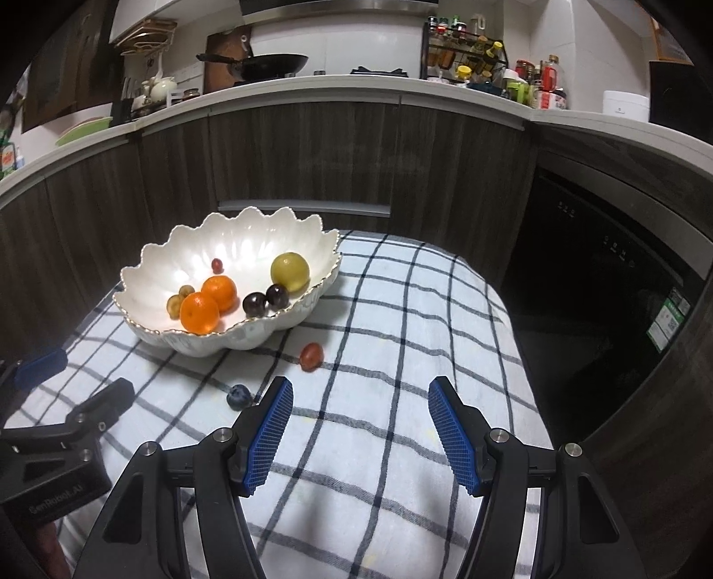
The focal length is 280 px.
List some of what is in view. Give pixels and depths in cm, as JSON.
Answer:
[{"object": "red grape", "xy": [311, 356], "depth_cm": 24.4}, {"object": "blueberry", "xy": [239, 397], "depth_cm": 20.3}]

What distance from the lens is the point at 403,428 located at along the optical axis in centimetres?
19.8

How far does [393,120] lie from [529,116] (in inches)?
14.99

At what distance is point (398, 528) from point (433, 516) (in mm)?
25

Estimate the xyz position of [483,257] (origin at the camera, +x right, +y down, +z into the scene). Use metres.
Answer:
(0.398, -0.163, 0.816)

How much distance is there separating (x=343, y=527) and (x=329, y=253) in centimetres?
27.7

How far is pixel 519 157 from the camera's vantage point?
1.952ft

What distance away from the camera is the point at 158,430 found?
0.174m

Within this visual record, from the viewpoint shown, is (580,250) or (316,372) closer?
(316,372)

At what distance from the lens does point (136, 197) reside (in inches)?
29.05

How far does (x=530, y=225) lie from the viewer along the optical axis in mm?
631

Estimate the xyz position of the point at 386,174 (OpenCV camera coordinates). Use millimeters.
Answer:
(74, -373, 703)

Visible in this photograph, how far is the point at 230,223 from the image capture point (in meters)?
0.382

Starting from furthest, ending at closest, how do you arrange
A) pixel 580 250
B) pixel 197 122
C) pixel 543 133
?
pixel 197 122, pixel 543 133, pixel 580 250

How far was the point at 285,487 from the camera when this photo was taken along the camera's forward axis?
15.7cm

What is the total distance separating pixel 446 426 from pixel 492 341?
215 millimetres

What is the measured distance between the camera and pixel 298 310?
233mm
